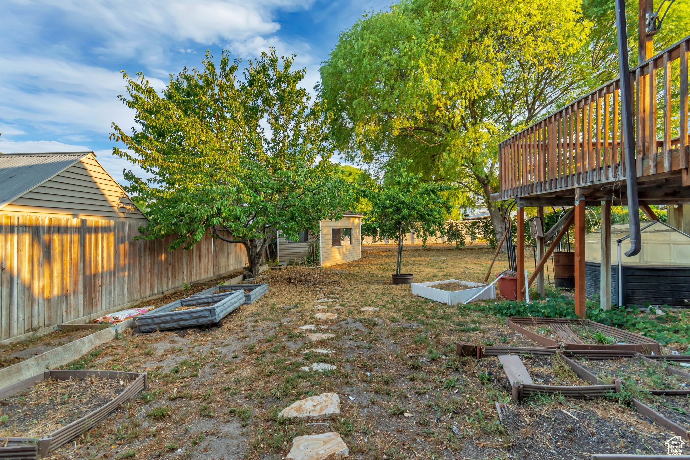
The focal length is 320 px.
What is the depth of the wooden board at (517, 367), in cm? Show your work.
Endpoints: (497, 355), (532, 383)
Real size: about 41.7 cm
Size in the image = sqrt((532 - 497)^2 + (383 - 355)^2) = 45 px
Distance from the camera = focal length * real size / size in the image = 320 * 41.7 / 45 = 296.5 cm
